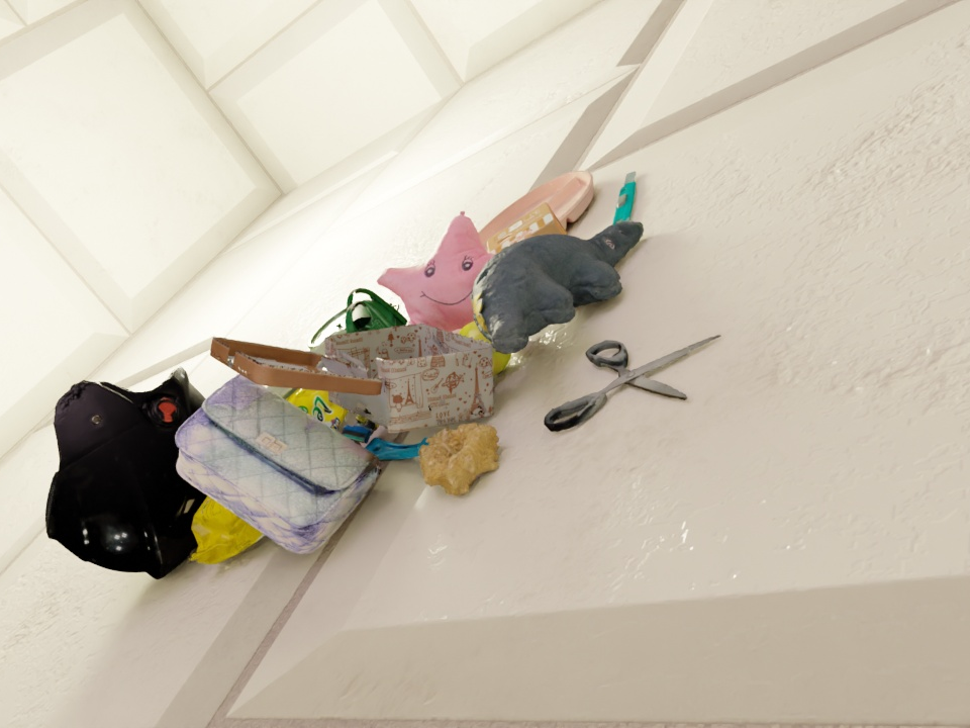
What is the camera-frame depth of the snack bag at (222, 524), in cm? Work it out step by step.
Edges: (325, 392), (198, 563)
Actual size across the line of sight ≈ 25.6 cm
Size in the image = √((325 - 198)² + (563 - 392)²) = 213 px
Focal length ≈ 930 px
Distance from the camera = focal length · actual size / size in the image = 930 · 25.6 / 213 = 111.8 cm
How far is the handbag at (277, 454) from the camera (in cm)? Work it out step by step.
Edges: (196, 410), (349, 516)
Actual size across the line of sight ≈ 19.6 cm
Size in the image = √((349 - 196)² + (516 - 410)²) = 186 px
Distance from the camera = focal length · actual size / size in the image = 930 · 19.6 / 186 = 98.0 cm
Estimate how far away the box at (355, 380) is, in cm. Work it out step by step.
Edges: (231, 369), (493, 351)
Actual size across the line of sight ≈ 27.6 cm
Size in the image = √((493 - 231)² + (369 - 351)²) = 263 px
Distance from the camera = focal length · actual size / size in the image = 930 · 27.6 / 263 = 97.6 cm
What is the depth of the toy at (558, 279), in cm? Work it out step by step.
Edges: (477, 319), (643, 225)
Actual size across the line of sight ≈ 20.8 cm
Size in the image = √((643 - 477)² + (319 - 225)²) = 191 px
Distance from the camera = focal length · actual size / size in the image = 930 · 20.8 / 191 = 101.3 cm
